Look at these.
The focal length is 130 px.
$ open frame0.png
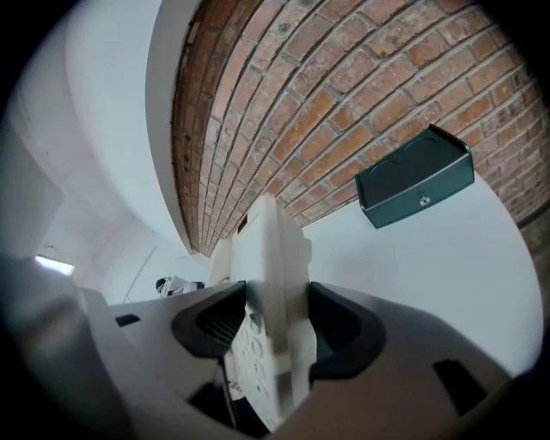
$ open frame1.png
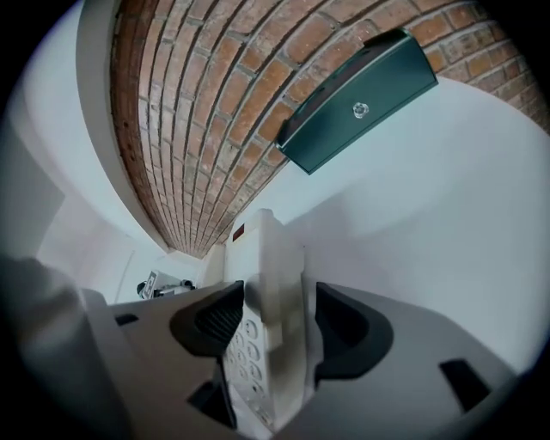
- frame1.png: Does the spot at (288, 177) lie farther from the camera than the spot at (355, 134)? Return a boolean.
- true
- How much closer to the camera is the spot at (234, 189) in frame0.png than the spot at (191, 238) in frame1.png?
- 65.4 cm
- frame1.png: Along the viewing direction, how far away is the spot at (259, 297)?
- 8.3 cm
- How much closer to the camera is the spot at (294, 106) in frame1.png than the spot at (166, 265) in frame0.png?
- 179.9 cm
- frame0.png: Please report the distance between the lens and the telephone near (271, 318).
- 6.9 cm
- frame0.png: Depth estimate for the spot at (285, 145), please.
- 34.3 cm
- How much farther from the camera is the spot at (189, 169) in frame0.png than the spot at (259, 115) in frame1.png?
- 30.2 cm
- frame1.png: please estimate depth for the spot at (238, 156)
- 37.0 cm
